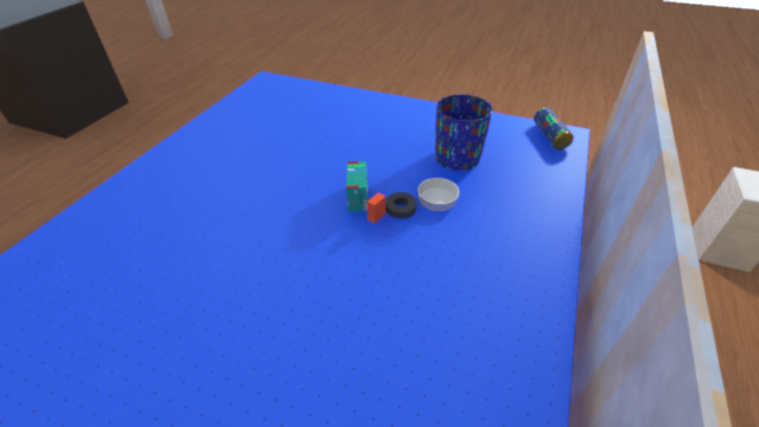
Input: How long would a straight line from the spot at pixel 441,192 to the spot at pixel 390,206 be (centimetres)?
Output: 13.5 cm
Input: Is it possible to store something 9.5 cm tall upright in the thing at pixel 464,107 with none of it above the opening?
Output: Yep
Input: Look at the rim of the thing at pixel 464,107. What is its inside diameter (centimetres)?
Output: 12.2 cm
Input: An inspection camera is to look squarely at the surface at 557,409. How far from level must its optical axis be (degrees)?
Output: 90°
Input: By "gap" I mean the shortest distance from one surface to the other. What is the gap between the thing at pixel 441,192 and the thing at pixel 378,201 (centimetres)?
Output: 8.2 cm
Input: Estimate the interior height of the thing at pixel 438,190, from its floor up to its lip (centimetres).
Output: 2.2 cm
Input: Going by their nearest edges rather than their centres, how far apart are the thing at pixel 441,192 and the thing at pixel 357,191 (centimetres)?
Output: 11.2 cm
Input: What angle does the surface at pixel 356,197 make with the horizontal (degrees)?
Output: 90°
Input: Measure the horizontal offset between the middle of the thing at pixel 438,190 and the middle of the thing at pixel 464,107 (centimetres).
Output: 17.3 cm
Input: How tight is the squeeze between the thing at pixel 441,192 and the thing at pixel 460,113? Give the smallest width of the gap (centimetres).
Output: 7.0 cm
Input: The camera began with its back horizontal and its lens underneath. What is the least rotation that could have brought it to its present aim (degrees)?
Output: 48°
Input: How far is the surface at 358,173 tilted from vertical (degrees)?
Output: 90°
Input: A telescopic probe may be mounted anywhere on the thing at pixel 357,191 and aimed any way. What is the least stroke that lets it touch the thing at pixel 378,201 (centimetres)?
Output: 1.7 cm
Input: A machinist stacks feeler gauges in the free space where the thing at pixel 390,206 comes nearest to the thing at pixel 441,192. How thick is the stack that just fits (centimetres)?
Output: 1.0 cm
